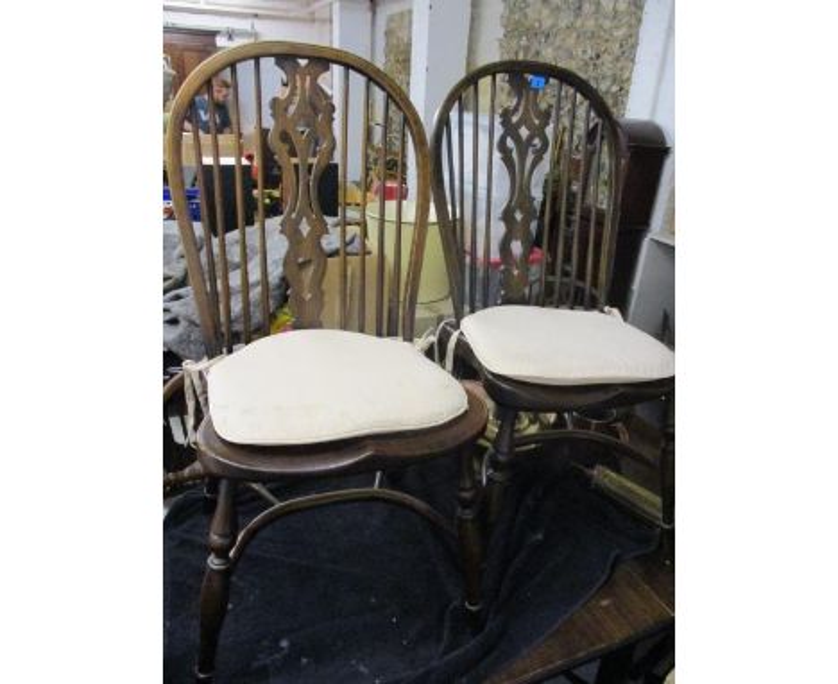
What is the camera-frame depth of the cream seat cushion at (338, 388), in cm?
72.5
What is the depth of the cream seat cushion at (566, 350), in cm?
90.4
